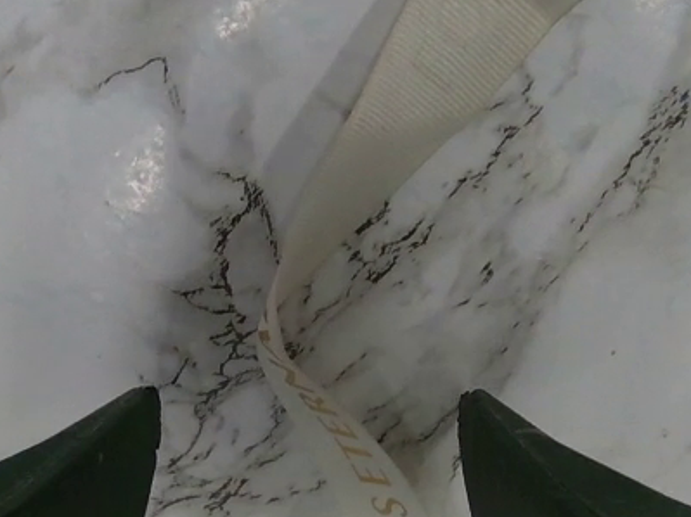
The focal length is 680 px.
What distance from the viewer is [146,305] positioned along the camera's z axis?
14.6cm

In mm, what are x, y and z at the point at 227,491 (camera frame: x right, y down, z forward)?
(-30, 59, 166)

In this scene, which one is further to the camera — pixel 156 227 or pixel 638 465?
pixel 638 465

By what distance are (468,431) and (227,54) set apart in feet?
0.290

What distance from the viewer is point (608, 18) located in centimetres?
12.3

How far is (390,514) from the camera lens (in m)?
0.166

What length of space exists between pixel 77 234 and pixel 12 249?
0.015 metres

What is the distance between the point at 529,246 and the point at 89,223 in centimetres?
9.0

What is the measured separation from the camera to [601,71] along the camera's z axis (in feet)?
0.413

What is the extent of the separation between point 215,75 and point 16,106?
0.128ft

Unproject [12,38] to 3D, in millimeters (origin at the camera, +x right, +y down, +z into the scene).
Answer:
(-61, -40, 125)

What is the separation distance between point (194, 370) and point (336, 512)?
53mm

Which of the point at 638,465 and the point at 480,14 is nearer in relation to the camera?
the point at 480,14

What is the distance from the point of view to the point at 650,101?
0.419 feet

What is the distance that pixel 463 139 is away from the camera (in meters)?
0.131

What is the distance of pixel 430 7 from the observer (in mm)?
122

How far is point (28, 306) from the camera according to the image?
5.77 inches

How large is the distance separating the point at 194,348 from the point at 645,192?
99 millimetres

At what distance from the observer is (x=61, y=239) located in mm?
140

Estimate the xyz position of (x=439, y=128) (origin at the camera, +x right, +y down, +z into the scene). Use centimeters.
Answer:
(1.8, -2.4, 13.0)
